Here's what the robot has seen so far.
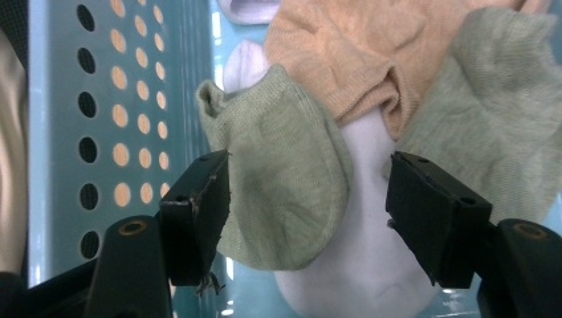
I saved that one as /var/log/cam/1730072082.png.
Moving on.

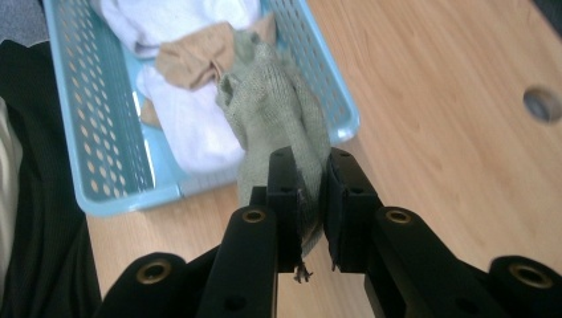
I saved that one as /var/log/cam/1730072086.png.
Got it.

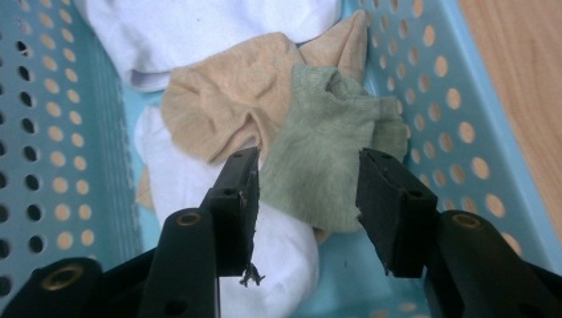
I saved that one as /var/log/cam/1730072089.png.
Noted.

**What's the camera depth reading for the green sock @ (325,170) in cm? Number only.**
14.9

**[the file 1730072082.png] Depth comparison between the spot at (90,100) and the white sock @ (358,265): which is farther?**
white sock @ (358,265)

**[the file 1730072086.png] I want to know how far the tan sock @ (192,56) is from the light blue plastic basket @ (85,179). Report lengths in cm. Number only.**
16.5

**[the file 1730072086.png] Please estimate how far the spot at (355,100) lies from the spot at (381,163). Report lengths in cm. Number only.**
7.7

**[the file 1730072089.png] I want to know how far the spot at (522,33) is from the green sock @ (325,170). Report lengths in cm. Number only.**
17.5

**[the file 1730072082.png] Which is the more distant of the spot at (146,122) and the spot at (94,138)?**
spot at (146,122)

